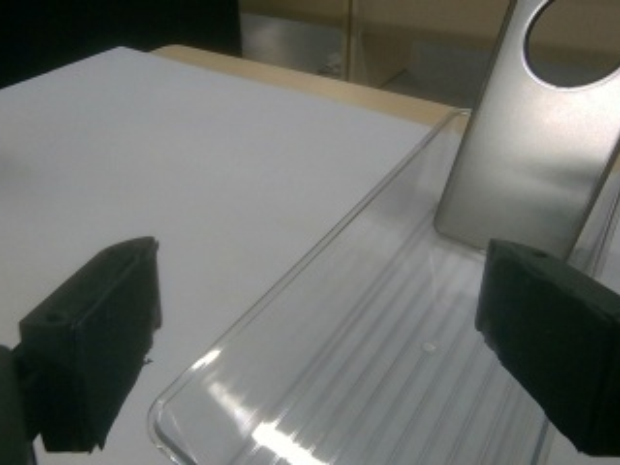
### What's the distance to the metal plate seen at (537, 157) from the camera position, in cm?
25.2 cm

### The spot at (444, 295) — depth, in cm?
24.3 cm

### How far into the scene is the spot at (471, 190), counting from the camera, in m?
0.272 m

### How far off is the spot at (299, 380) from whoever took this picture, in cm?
20.9 cm

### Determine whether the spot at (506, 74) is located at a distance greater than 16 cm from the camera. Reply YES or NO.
YES

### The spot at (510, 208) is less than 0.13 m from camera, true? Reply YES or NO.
NO

